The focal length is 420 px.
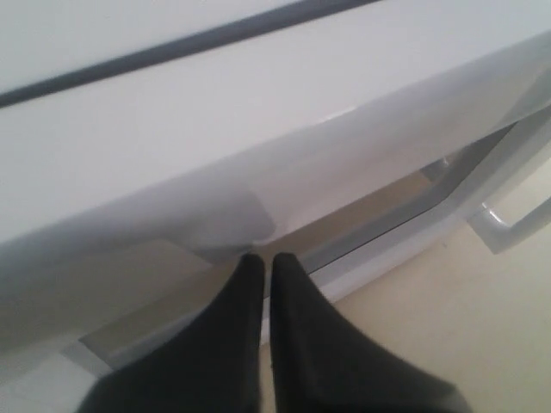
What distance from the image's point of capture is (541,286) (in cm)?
35.8

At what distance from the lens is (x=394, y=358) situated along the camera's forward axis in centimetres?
6.6

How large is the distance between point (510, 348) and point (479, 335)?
0.025m

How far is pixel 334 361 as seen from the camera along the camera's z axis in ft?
0.210

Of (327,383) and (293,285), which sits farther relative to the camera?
(293,285)

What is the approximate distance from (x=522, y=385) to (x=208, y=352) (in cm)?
33.3

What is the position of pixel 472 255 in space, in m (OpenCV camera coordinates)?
(0.171, 0.058, 0.369)

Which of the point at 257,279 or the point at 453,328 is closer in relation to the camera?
the point at 257,279

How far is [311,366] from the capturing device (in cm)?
6.2

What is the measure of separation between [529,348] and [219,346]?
0.344 meters

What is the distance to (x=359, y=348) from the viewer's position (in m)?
0.069

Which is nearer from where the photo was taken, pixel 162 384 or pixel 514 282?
pixel 162 384

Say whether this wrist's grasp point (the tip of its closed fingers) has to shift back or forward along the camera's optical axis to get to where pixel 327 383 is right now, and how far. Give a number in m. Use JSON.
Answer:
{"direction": "back", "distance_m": 0.063}

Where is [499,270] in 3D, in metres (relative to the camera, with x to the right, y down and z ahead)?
(0.191, 0.070, 0.363)

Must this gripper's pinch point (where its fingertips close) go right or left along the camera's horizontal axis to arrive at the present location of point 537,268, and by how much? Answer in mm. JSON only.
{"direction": "right", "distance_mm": 225}

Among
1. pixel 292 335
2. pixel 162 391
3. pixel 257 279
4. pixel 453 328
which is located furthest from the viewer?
pixel 453 328

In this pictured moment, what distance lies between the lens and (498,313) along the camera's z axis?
34.2 centimetres

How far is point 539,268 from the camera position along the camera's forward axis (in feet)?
1.206

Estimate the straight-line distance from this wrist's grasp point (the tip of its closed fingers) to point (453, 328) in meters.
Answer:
0.264

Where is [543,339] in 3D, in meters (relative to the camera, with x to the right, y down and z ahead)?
(0.210, 0.118, 0.333)

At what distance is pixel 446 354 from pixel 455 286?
0.057 meters

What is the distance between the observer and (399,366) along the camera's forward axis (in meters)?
0.063

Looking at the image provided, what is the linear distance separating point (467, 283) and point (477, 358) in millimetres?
59

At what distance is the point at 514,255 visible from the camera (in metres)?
0.373

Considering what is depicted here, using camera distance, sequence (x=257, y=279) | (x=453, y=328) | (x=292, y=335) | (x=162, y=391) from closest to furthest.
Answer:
(x=162, y=391)
(x=292, y=335)
(x=257, y=279)
(x=453, y=328)

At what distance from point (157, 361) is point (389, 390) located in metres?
0.033

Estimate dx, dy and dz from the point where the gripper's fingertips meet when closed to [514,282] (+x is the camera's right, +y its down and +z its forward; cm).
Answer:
(19.9, 4.8, 23.8)
